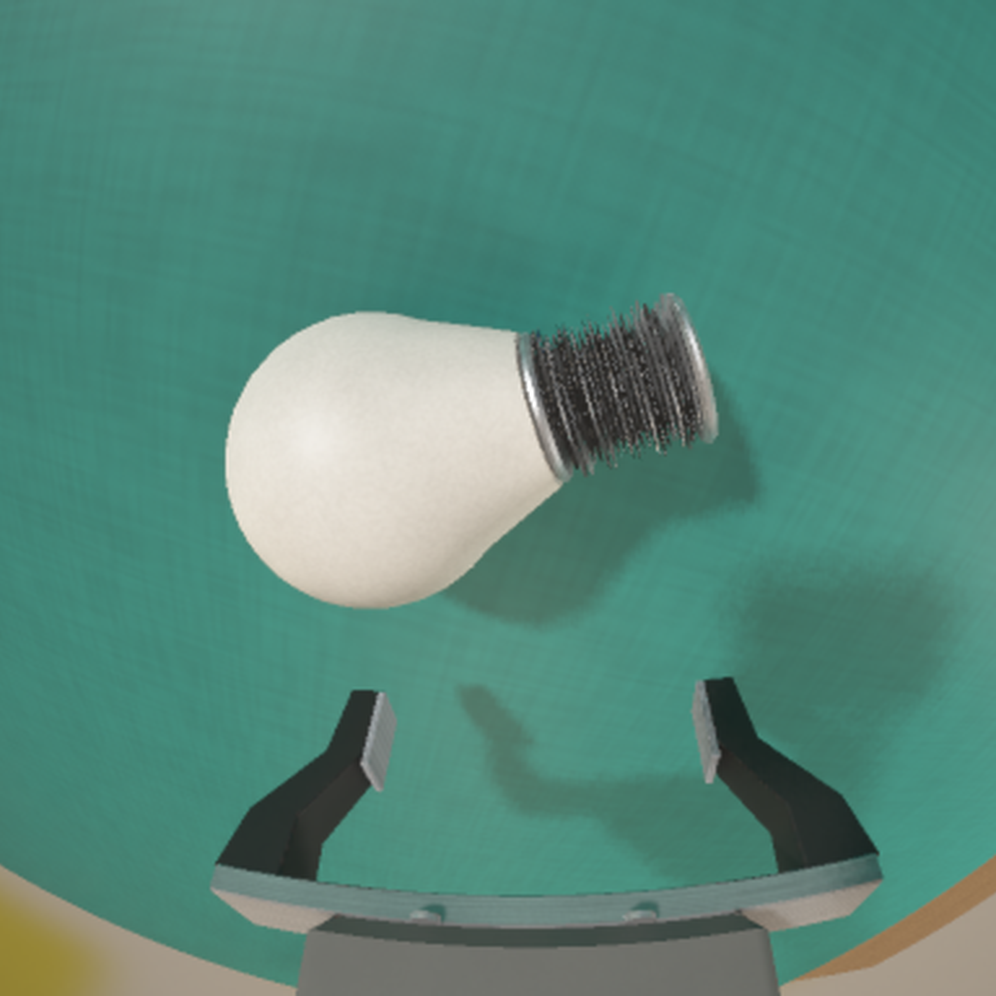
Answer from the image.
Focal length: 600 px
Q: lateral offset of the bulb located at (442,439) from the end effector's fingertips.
Left by 1.1 cm
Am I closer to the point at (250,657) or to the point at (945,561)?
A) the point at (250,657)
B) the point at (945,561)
A) the point at (250,657)
